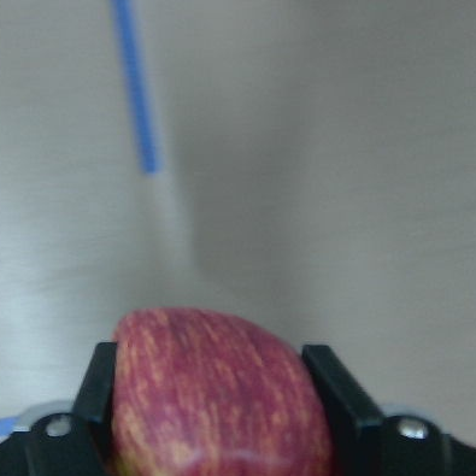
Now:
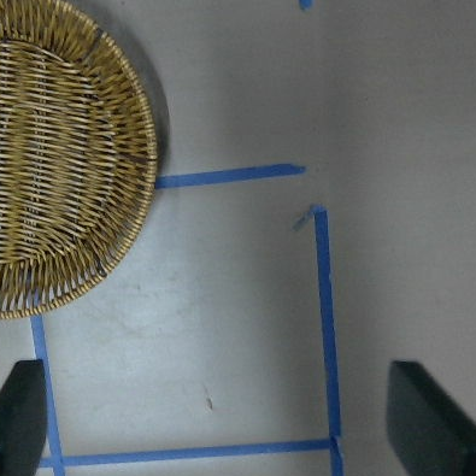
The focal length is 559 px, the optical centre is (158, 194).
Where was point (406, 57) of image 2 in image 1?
[310, 231]
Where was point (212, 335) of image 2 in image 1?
out of view
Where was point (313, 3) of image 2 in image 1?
[166, 166]
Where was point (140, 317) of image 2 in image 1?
out of view
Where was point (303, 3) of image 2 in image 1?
[150, 167]
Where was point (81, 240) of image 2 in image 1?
out of view
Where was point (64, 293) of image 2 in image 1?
out of view
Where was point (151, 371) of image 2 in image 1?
out of view
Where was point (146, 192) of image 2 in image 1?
out of view
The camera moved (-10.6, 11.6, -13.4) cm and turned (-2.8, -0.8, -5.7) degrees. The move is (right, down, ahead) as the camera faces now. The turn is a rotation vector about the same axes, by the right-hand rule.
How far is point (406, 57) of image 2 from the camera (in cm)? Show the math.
Same point in image 1: (310, 231)
Lens distortion: small
Corrected for the turn = (310, 231) rotated by (2.8, 0.8, 5.7) degrees = (315, 219)
Parallax in y = 219 - 57 = 162 px
Pixels from centre = 219 - 194 = 25 px
Depth = (focal length × move down - pixels from centre × move ahead) / parallax = (559 × 11.6 - 25 × (-13.4)) / 162 = (6484.4 - (-335)) / 162 = 6819.4 / 162 = 42.1 cm
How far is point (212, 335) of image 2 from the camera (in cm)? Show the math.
Same point in image 1: out of view, so can't triangulate
Depth ≈ 46.0 cm
